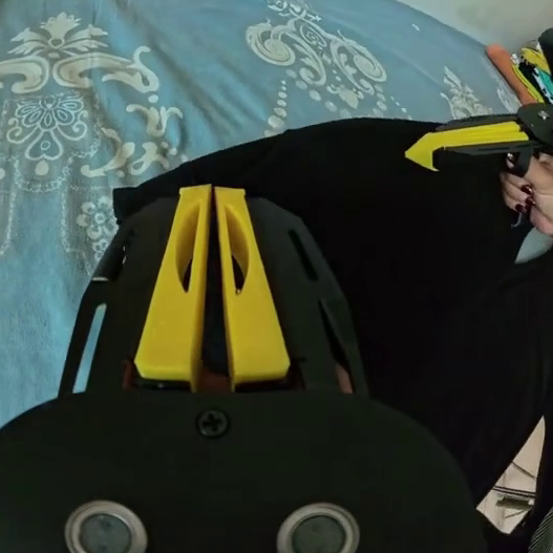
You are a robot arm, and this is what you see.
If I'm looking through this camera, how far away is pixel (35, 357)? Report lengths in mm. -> 146
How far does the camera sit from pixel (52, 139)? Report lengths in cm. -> 17.1
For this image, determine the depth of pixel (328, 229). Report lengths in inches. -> 9.0
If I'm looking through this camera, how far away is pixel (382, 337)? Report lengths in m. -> 0.232
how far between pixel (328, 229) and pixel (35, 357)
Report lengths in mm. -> 227
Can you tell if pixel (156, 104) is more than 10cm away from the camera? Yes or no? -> Yes
